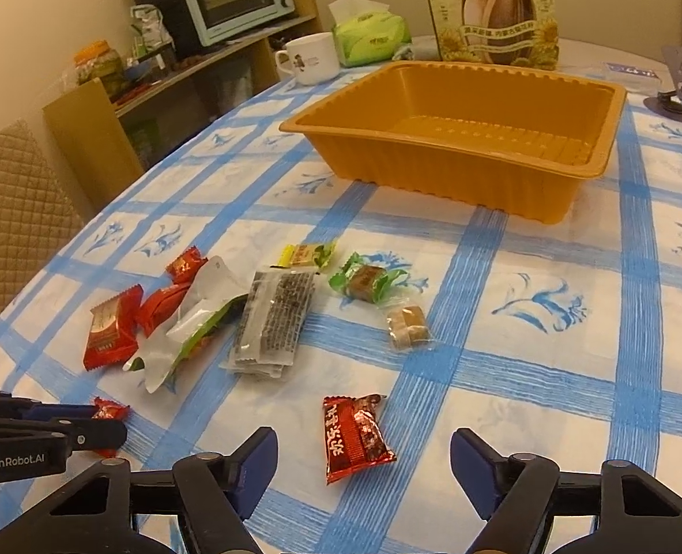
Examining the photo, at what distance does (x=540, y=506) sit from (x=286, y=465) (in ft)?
0.539

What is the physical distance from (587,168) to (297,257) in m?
0.208

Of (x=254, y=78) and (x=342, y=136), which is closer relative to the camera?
(x=342, y=136)

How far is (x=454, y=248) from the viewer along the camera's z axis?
298 mm

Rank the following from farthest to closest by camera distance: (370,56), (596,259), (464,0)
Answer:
(370,56) → (464,0) → (596,259)

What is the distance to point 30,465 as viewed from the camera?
14.2 centimetres

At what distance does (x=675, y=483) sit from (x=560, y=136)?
356 millimetres

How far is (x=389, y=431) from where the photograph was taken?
0.677 feet

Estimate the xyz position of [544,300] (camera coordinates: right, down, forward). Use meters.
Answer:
(0.125, 0.012, 0.244)

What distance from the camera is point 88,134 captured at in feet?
3.201

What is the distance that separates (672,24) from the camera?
2.569 feet

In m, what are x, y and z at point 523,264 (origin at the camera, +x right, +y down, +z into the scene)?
(0.121, -0.011, 0.271)

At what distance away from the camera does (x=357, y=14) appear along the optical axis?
0.730 m

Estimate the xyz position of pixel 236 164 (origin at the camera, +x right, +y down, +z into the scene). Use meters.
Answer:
(-0.129, -0.141, 0.512)

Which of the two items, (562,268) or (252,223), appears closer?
(562,268)

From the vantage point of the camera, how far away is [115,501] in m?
0.064

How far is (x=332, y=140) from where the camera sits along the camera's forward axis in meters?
0.360

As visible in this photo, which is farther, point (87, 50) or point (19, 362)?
point (87, 50)

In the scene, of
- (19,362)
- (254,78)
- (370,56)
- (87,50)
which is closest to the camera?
(19,362)

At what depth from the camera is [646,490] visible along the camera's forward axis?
0.063 m

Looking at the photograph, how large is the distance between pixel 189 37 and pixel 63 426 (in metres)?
1.307

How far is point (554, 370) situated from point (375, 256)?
0.495ft

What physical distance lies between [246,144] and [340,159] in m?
0.225
